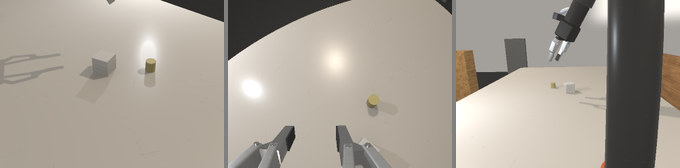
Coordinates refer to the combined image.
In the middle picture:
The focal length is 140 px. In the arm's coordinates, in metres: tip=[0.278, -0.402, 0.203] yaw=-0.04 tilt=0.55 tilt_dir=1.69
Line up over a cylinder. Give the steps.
Cylinder: pixel (372, 101)
Spot straight below the gripper: (328, 138)
Error right in the picture ≈ 0.093 m
Error up in the picture ≈ 0.069 m
Picture right, in the arm's axes = (cos(yaw), sin(yaw)) = (cos(-0.04), sin(-0.04)) = (0.999, -0.040)
Picture up, in the arm's axes = (-sin(yaw), cos(yaw)) = (0.040, 0.999)
Move = error right × picture right + error up × picture up = 0.093 × (0.999, -0.040) + 0.069 × (0.040, 0.999) = (0.096, 0.065) m
Goal = tip + move = (0.278, -0.402) + (0.096, 0.065) = (0.374, -0.337) m
Length of the move = √(0.096² + 0.065²) = 0.116 m
Lined up already (within 0.02 m)? 0.116 ≥ 0.02, so no
